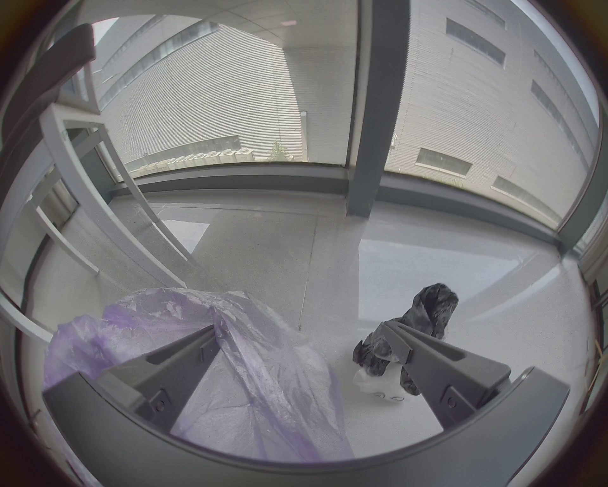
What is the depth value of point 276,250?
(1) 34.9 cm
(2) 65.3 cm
1
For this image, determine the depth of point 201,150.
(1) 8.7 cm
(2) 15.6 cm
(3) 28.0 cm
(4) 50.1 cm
4
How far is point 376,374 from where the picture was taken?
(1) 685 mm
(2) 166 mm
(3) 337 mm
2
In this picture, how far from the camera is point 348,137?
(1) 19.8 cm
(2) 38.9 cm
2
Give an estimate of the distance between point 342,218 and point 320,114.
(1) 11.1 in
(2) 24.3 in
1
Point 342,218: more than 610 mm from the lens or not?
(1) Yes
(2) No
2
